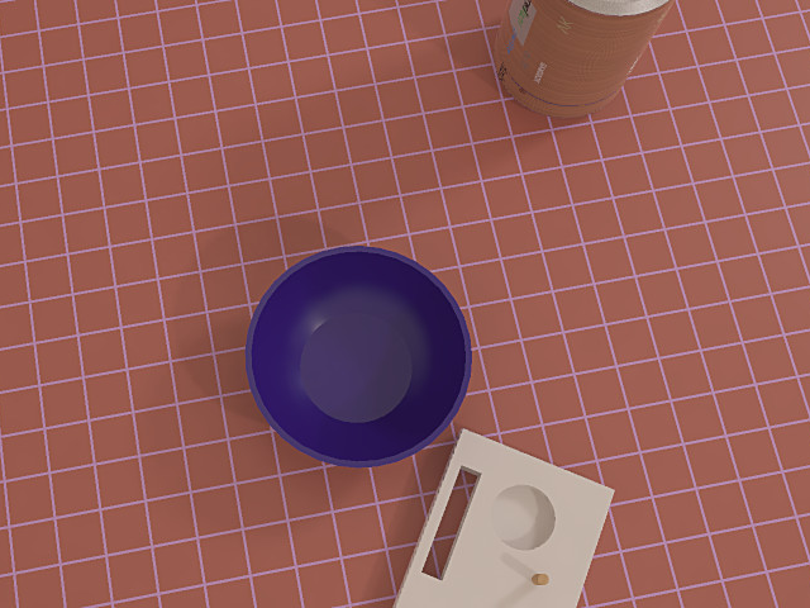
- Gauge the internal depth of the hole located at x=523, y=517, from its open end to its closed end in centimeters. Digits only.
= 0.7
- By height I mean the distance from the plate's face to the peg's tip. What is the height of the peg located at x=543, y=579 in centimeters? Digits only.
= 1.3
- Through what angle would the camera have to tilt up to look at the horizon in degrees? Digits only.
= 74
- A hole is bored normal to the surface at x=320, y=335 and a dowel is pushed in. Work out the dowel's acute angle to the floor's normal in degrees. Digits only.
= 1
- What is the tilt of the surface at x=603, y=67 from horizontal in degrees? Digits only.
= 90
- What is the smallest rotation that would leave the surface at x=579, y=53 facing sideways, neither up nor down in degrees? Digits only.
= 0
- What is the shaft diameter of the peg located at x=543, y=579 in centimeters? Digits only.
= 0.5
